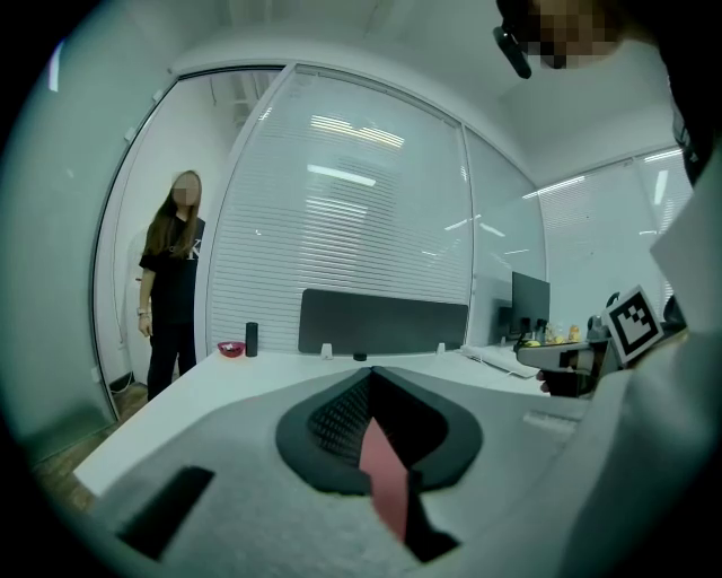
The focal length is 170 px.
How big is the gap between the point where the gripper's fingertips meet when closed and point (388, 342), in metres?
0.591

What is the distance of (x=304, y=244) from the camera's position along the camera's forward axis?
1.996 feet

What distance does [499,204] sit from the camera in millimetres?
957

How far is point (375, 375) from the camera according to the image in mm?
101

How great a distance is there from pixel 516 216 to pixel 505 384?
128.7 centimetres

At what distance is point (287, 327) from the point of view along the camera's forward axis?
1.950 ft

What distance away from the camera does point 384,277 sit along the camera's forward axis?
2.303 feet

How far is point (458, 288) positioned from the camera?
825mm

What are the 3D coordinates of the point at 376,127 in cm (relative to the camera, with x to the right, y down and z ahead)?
(5.5, -81.5, 68.5)

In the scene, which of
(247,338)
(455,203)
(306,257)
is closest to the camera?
(247,338)

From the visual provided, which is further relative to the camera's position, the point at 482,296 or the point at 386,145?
the point at 482,296

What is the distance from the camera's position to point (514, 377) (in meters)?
0.460

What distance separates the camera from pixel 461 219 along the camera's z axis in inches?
32.86

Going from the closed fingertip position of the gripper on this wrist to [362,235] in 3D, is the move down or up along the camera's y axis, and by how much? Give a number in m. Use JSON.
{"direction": "up", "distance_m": 0.258}

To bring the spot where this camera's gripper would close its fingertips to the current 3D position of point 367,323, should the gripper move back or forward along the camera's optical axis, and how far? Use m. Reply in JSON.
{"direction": "forward", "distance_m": 0.529}

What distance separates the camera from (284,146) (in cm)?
56.6

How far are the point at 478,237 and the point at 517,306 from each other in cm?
45.7

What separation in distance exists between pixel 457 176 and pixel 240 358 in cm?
135.2

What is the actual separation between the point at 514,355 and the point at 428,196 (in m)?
0.884

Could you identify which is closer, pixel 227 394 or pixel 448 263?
pixel 227 394

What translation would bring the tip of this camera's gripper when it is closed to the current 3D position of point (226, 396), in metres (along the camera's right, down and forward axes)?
(-0.318, 0.194, 0.167)

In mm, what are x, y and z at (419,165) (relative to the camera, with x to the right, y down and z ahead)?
(277, -626, 755)

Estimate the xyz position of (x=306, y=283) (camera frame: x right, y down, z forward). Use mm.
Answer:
(-220, -8, 614)

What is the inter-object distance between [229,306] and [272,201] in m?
0.426

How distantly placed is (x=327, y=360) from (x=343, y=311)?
0.190 m

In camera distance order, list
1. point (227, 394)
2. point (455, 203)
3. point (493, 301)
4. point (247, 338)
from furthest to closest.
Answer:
point (493, 301)
point (455, 203)
point (247, 338)
point (227, 394)

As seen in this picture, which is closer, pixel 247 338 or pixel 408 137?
pixel 247 338
